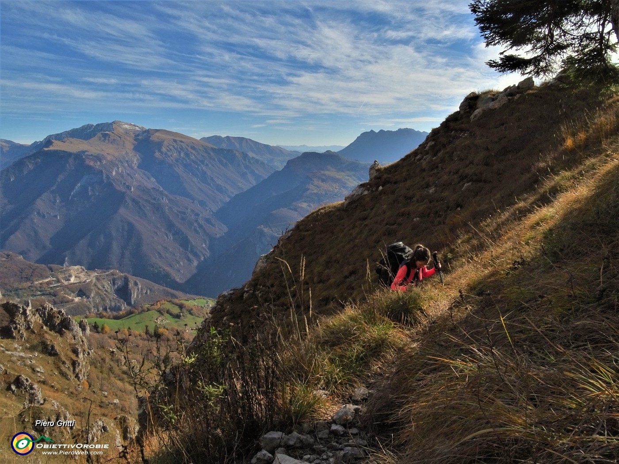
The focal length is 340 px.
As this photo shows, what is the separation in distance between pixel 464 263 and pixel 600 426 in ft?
18.9

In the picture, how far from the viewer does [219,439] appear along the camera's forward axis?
247 cm

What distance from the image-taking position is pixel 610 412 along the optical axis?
1312 mm

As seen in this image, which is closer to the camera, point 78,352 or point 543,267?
point 543,267

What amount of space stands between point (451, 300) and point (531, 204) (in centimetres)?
505

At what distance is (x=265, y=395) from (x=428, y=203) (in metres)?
15.2

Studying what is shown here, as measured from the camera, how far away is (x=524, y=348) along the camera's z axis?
2.24 m

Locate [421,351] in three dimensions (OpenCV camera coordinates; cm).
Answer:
(96, 103, 287)

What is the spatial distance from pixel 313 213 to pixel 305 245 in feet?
12.0

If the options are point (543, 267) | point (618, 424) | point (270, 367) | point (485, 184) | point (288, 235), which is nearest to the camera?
point (618, 424)

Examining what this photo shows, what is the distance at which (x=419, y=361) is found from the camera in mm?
2678

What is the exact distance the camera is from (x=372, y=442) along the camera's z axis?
2.37 meters

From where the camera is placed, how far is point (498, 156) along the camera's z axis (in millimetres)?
16297

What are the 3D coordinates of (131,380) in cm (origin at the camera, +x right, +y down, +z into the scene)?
(-142, 118, 268)

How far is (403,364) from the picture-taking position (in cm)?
288

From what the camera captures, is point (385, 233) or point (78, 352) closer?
point (385, 233)

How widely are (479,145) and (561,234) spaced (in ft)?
53.6

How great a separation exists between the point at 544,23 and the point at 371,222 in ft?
34.9

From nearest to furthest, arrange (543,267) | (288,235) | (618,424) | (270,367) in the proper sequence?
(618,424) < (270,367) < (543,267) < (288,235)

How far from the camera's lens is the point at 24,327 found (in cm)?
7088

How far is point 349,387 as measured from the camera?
325cm

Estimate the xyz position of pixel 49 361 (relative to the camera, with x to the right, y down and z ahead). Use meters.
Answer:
(-53.98, 26.92, 69.69)

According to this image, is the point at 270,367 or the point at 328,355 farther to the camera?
the point at 328,355
